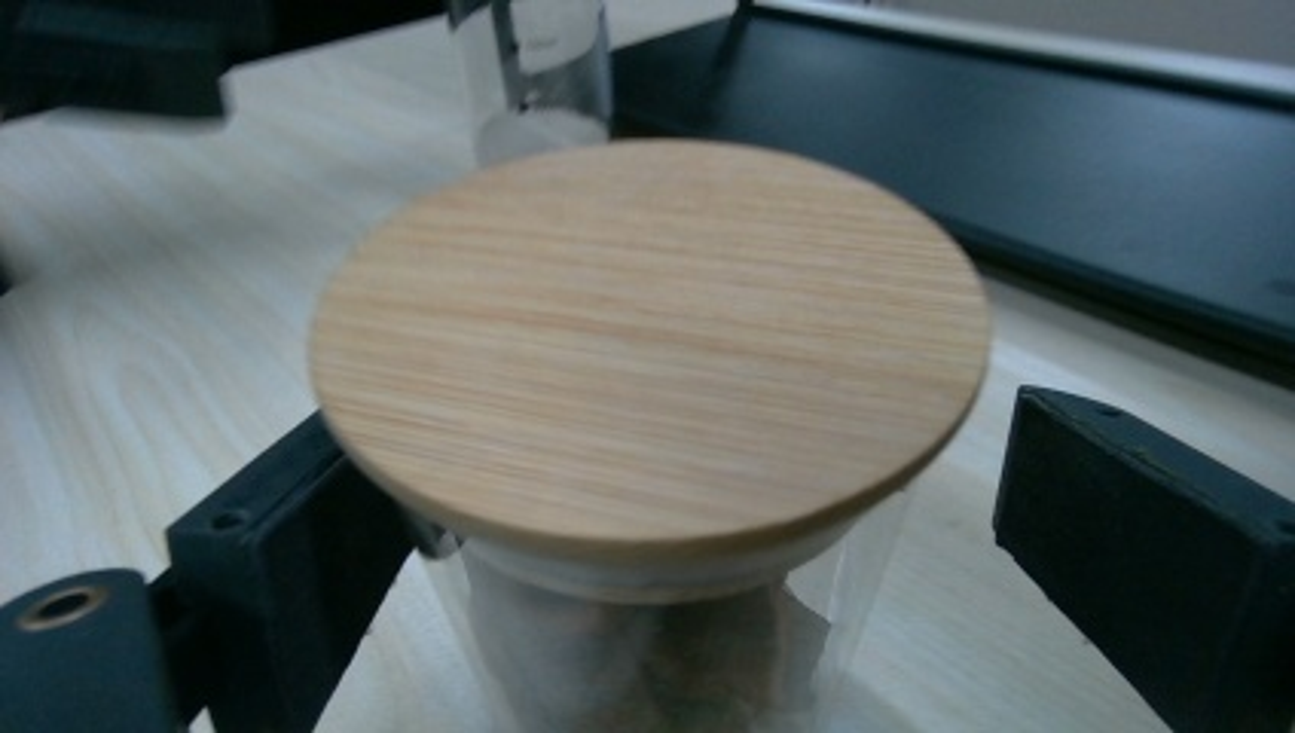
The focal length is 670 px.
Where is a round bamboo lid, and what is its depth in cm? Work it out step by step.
Position in the image: (649, 340)
Endpoints: (313, 381), (984, 356)
Apparent span = √((984 − 313)² + (381 − 356)²) = 671 px
Physical span ≈ 6.1 cm
Depth = focal length × physical span ÷ apparent span = 670 × 6.1 ÷ 671 = 6.1 cm
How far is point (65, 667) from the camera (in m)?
0.047
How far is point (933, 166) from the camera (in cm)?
26.6
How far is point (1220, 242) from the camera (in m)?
0.215
